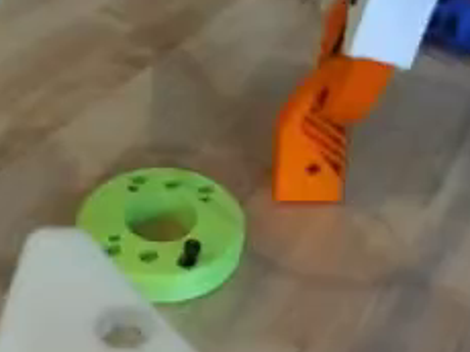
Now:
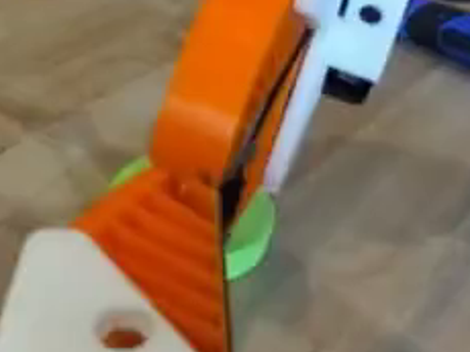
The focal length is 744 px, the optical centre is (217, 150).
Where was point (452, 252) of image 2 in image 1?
[428, 230]
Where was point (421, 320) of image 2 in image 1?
[404, 303]
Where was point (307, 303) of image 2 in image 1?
[288, 304]
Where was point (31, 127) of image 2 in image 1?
out of view
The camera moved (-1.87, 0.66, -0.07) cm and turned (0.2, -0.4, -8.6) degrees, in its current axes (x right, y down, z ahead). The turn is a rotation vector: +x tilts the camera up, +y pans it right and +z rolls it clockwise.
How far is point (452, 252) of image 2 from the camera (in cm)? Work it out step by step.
In image 1: (428, 230)
Lens distortion: small
Without the rotation = (428, 230) rotated by (-0.2, 0.4, 8.6) degrees = (419, 264)
Disparity in x = 419 - 452 = -33 px
Pixels from centre = 419 - 217 = 202 px
Depth = (focal length * move right - pixels from centre * move ahead) / disparity = (744 * (-1.87) - 202 * (-0.07)) / (-33) = (-1391.28 - (-14.14)) / (-33) = -1377.14 / (-33) = 41.7 cm
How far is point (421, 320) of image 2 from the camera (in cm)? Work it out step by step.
In image 1: (404, 303)
Lens distortion: small
Without the rotation = (404, 303) rotated by (-0.2, 0.4, 8.6) degrees = (384, 333)
Disparity in x = 384 - 421 = -37 px
Pixels from centre = 384 - 217 = 167 px
Depth = (focal length * move right - pixels from centre * move ahead) / disparity = (744 * (-1.87) - 167 * (-0.07)) / (-37) = (-1391.28 - (-11.69)) / (-37) = -1379.59 / (-37) = 37.3 cm
